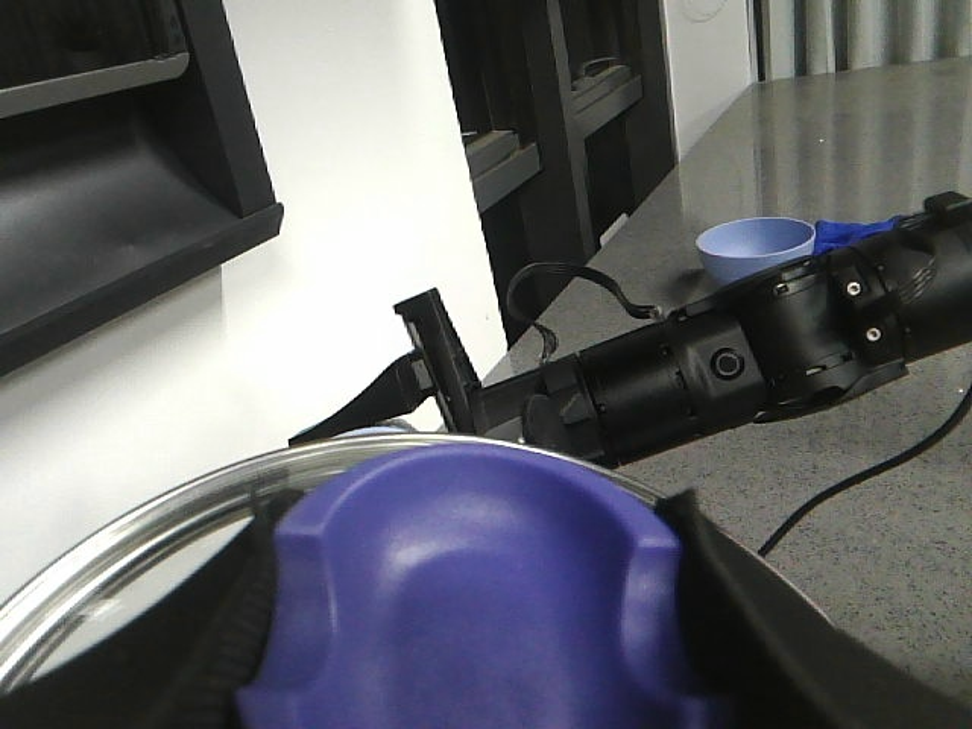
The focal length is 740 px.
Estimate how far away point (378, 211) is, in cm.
73.6
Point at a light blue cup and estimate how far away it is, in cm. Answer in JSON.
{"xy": [737, 249], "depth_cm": 99.5}
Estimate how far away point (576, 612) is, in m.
0.091
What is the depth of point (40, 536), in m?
0.468
